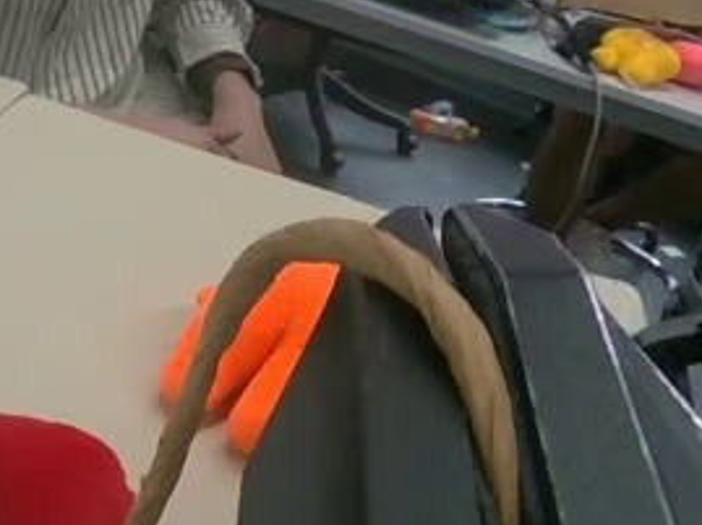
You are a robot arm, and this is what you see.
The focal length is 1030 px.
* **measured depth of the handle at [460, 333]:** 6.8 centimetres
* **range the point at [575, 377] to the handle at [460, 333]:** 0.9 centimetres
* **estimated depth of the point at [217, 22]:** 104.9 centimetres
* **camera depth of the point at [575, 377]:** 7.0 centimetres
